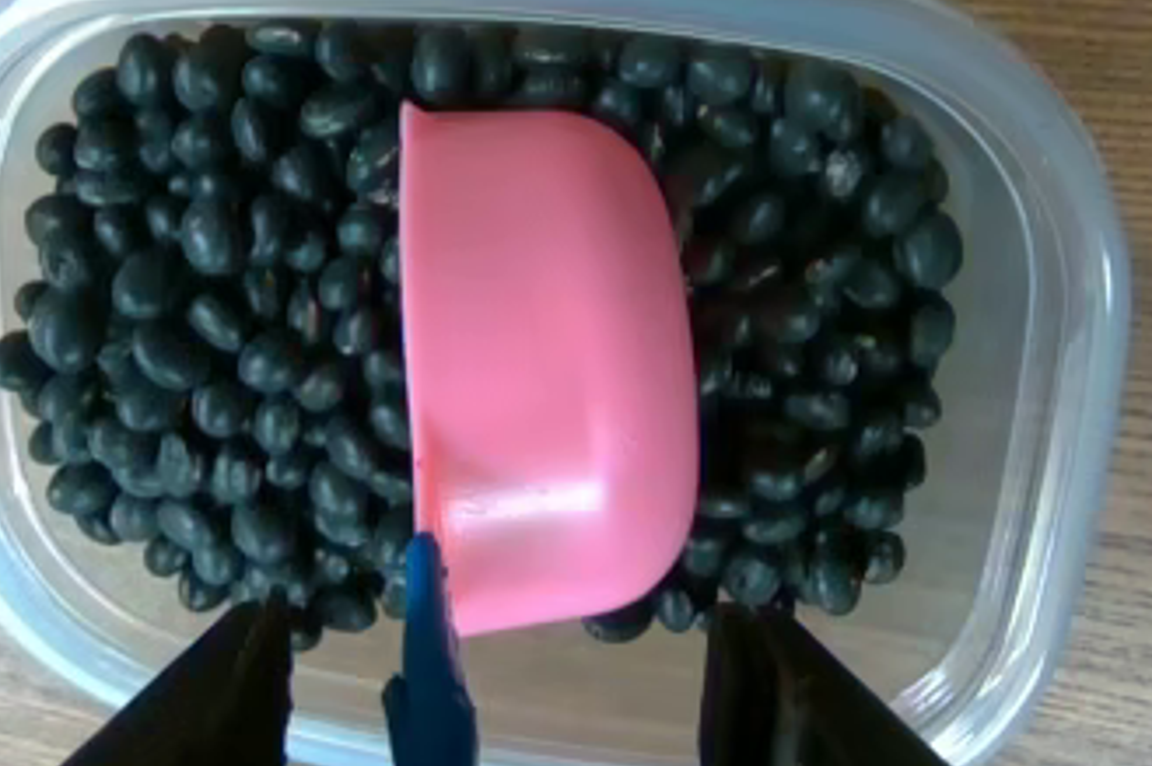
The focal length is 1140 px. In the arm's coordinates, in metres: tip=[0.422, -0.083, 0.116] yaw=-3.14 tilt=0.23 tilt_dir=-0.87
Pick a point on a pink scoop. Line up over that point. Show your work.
Pink scoop: pixel (544, 309)
Spot straight below the gripper: (565, 454)
Offset right in the picture ~ -0.004 m
Offset up in the picture ~ 0.015 m
Picture right, in the arm's axes = (cos(yaw), sin(yaw)) = (cos(-3.14), sin(-3.14)) = (-1.000, -0.002)
Picture up, in the arm's axes = (-sin(yaw), cos(yaw)) = (0.002, -1.000)
Move = offset right * picture right + offset up * picture up = -0.004 * (-1.000, -0.002) + 0.015 * (0.002, -1.000) = (0.004, -0.015) m
Target = tip + move = (0.422, -0.083) + (0.004, -0.015) = (0.426, -0.098) m
Distance to move = sqrt(0.004**2 + (-0.015)**2) = 0.016 m
Lined up before moving (within 0.02 m)? 0.016 < 0.02, so yes
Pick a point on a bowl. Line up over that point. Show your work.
Bowl: pixel (950, 641)
Spot straight below the gripper: (565, 454)
Offset right in the picture ~ 0.050 m
Offset up in the picture ~ -0.032 m
Picture right, in the arm's axes = (cos(yaw), sin(yaw)) = (cos(-3.14), sin(-3.14)) = (-1.000, -0.002)
Picture up, in the arm's axes = (-sin(yaw), cos(yaw)) = (0.002, -1.000)
Move = offset right * picture right + offset up * picture up = 0.050 * (-1.000, -0.002) + (-0.032) * (0.002, -1.000) = (-0.050, 0.032) m
Target = tip + move = (0.422, -0.083) + (-0.050, 0.032) = (0.372, -0.051) m
Distance to move = sqrt((-0.050)**2 + 0.032**2) = 0.059 m
Lined up before moving (within 0.02 m)? 0.059 >= 0.02, so no
